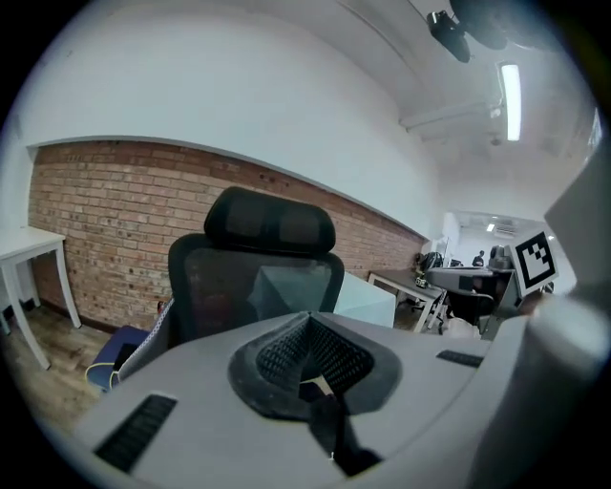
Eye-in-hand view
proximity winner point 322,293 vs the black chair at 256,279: the black chair at 256,279
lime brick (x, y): not visible
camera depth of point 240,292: 33.9 centimetres
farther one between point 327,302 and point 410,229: point 410,229
